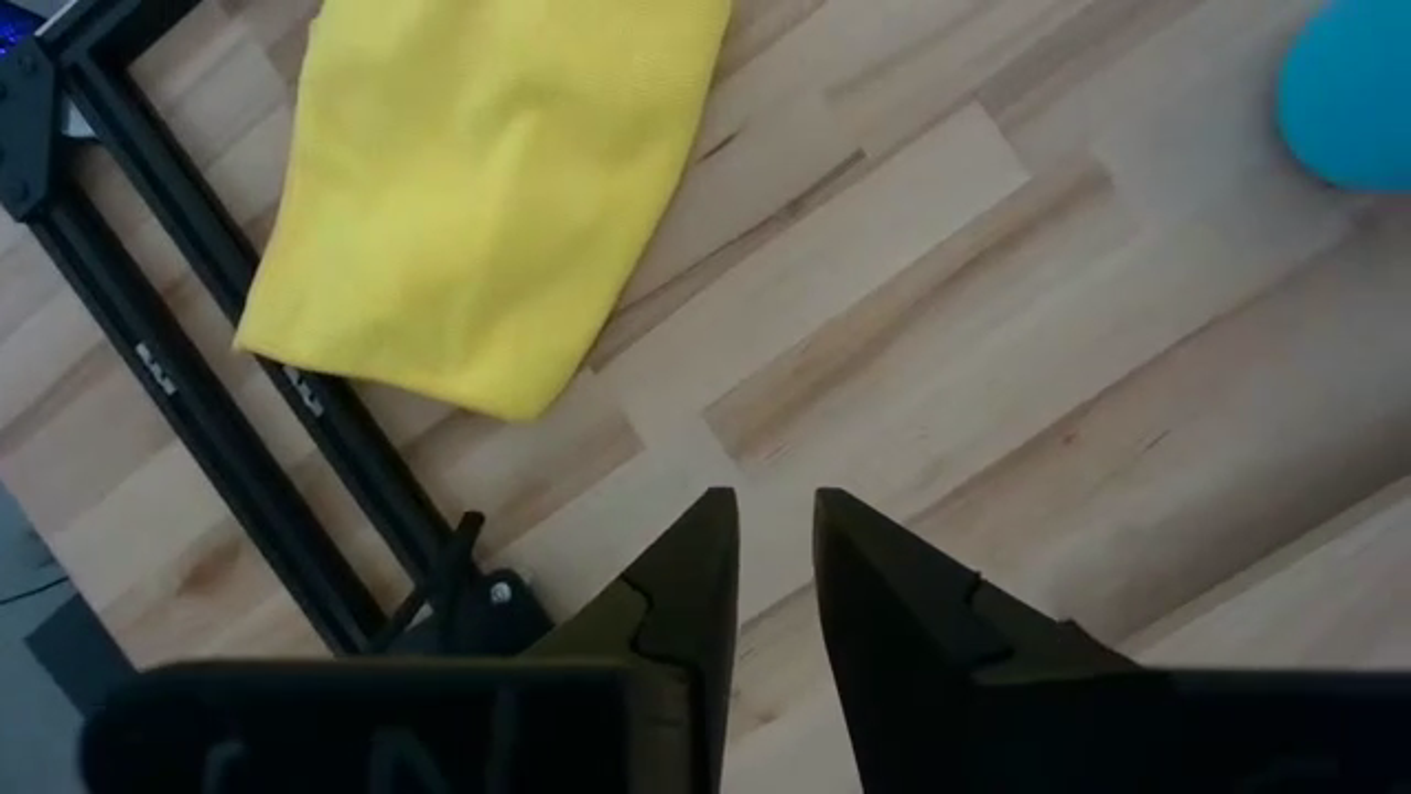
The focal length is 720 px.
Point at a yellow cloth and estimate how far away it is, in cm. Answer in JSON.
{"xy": [497, 188], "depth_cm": 30.2}
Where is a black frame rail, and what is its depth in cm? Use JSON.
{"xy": [199, 420], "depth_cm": 33.9}
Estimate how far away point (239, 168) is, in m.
0.344
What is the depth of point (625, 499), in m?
0.337
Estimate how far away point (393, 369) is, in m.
0.318
